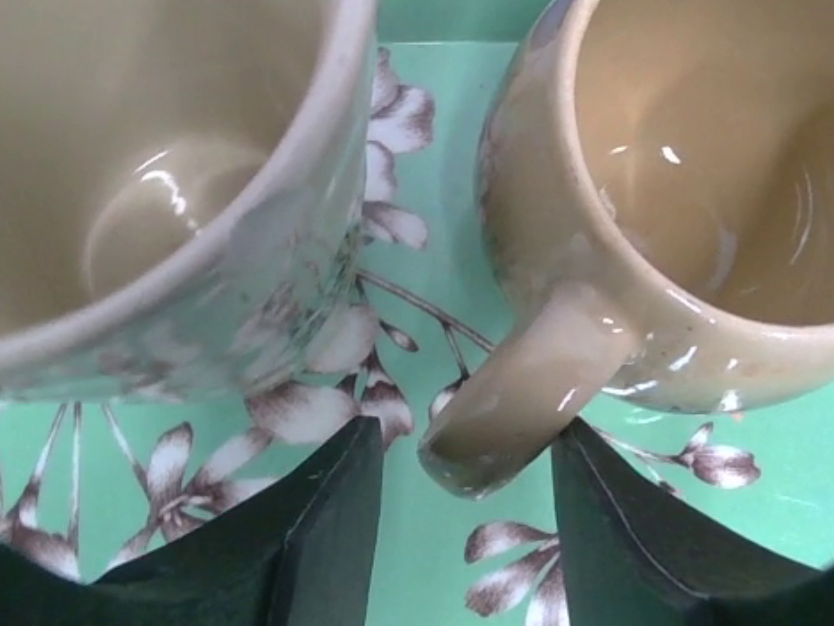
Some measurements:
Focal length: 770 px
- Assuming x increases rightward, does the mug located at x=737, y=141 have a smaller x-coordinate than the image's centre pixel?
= no
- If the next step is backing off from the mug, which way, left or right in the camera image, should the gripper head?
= left
